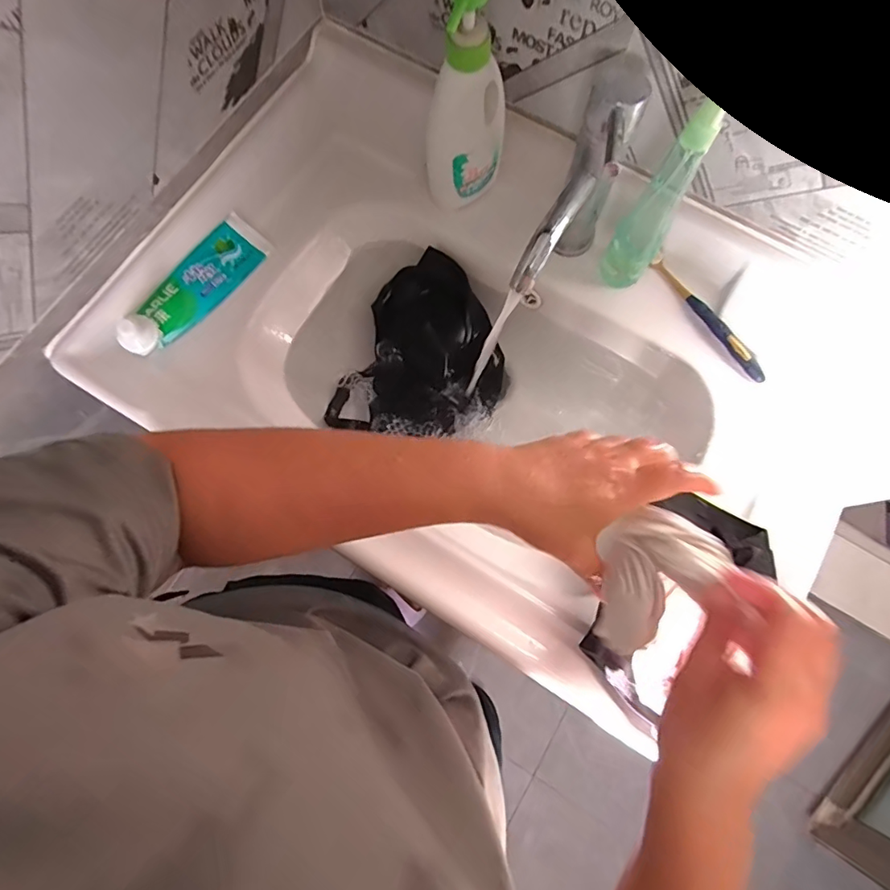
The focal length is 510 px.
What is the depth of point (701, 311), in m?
0.528
